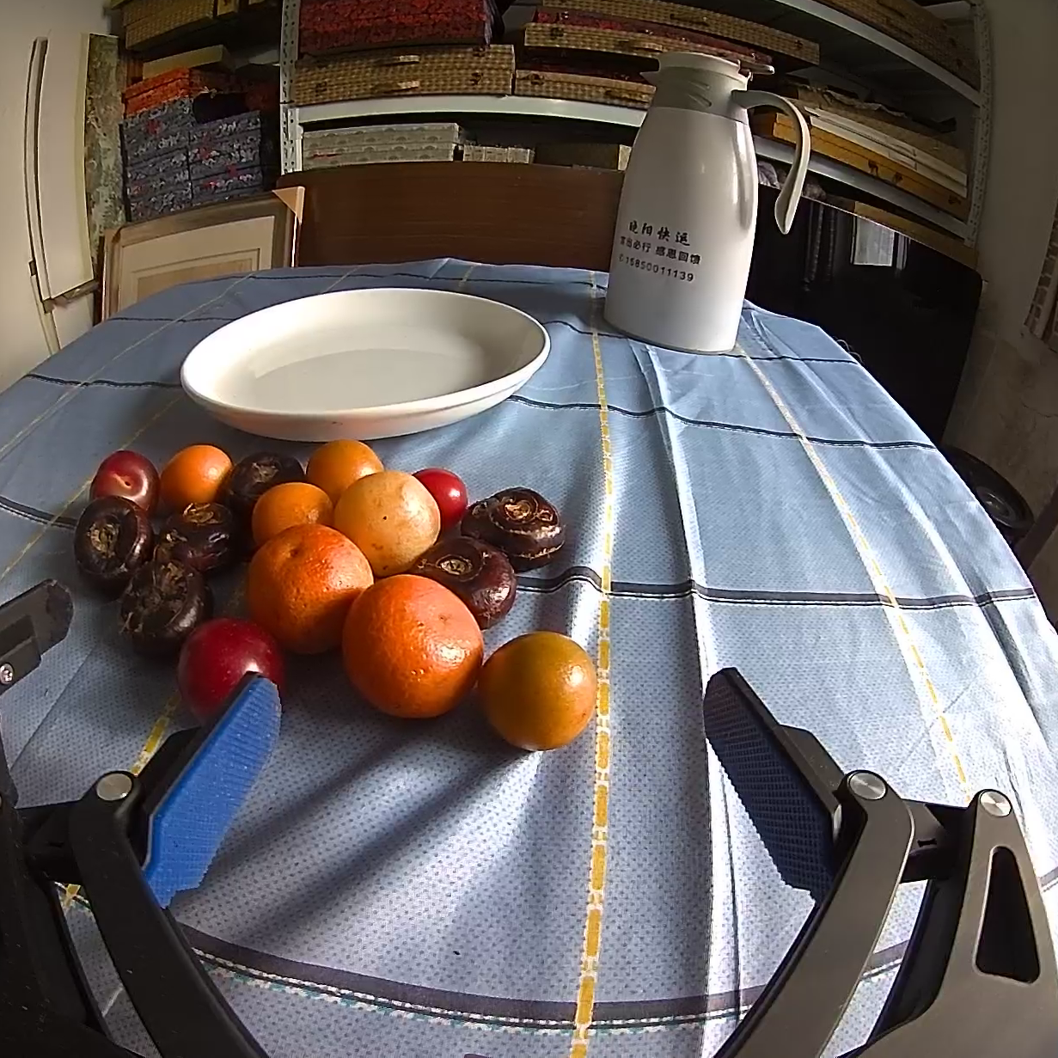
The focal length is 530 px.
### If I poke the left side of the white jug at <688, 210>, as seen in the image, does it move closer to the orange fruit at <411, 640>?
No

### If the white jug at <688, 210> and the brownish orange at <306, 578> traded places, would the white jug at <688, 210> end up to the left or right of the brownish orange at <306, 578>?
Left

### If you ran a tape measure from the lens to each object, which of the white jug at <688, 210> or the orange fruit at <411, 640> would give the larger reading?
The white jug

